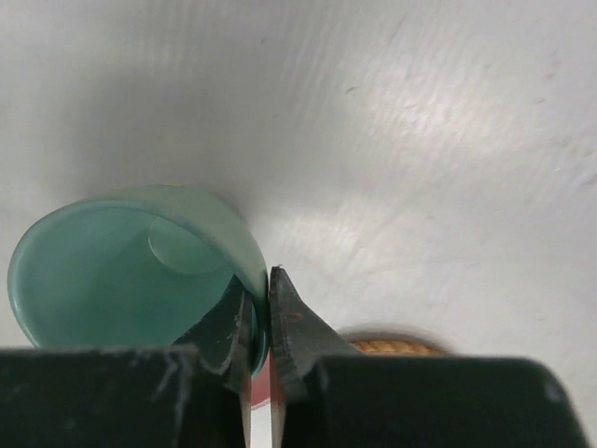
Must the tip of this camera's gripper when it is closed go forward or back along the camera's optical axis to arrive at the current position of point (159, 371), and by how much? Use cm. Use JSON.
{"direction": "back", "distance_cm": 11.7}

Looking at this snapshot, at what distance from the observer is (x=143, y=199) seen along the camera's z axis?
0.389 ft

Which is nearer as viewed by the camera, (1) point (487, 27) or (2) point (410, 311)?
(1) point (487, 27)

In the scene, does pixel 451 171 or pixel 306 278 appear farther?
pixel 306 278

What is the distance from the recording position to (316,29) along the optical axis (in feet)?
0.482

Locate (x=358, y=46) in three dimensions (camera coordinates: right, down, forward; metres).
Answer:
(0.022, -0.065, 0.149)

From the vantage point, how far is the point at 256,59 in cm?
15.2

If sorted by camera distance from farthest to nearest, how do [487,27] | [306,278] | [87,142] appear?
[306,278], [87,142], [487,27]

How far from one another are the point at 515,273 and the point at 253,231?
119 mm

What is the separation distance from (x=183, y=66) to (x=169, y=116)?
0.81 inches

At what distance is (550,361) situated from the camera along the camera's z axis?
0.209 metres

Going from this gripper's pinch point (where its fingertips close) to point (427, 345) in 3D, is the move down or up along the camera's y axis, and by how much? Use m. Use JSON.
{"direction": "down", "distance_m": 0.042}

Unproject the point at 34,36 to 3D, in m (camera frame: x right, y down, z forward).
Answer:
(-0.104, -0.074, 0.150)

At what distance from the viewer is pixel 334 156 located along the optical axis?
0.167m

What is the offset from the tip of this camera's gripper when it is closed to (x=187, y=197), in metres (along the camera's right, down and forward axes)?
(-0.028, -0.029, 0.001)

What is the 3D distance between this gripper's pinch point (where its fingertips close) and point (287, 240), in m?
0.039

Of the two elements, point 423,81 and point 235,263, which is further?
point 423,81

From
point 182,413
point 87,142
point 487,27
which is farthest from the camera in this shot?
point 87,142

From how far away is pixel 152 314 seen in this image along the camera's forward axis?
165 mm

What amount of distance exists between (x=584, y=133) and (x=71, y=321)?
206 millimetres

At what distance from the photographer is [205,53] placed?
151 millimetres

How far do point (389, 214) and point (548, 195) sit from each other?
63 mm

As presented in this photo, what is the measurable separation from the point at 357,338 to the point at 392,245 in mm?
55

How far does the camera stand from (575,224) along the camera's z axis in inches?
6.95

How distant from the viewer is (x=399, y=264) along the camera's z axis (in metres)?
0.188

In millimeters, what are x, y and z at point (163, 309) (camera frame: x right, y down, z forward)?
(-58, 37, 168)
